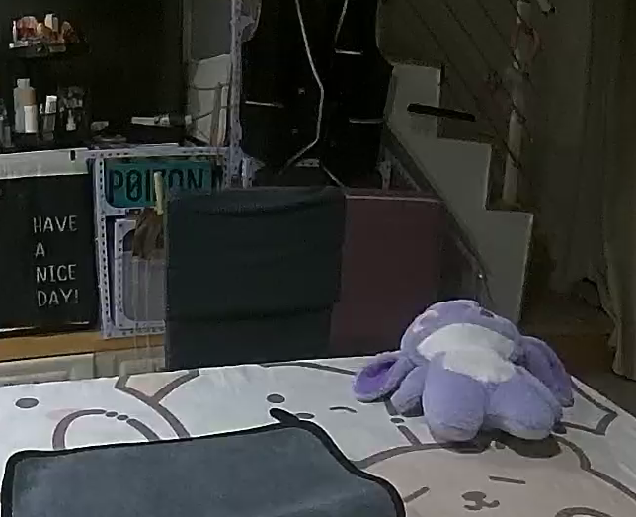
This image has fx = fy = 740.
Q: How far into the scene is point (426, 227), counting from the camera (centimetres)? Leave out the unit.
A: 231.6
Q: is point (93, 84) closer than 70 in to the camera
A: No.
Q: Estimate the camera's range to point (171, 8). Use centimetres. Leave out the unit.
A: 250.9
